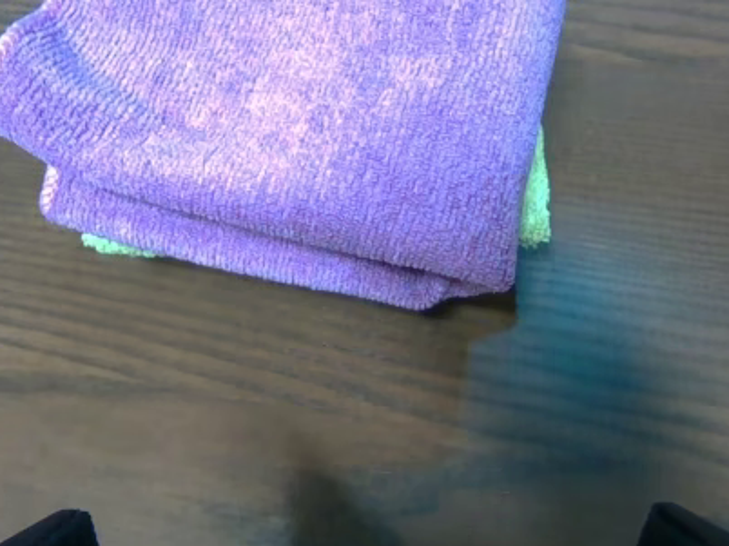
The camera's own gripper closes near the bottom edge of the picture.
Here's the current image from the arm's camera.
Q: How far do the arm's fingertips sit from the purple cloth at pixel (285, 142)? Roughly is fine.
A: Distance is 0.10 meters.
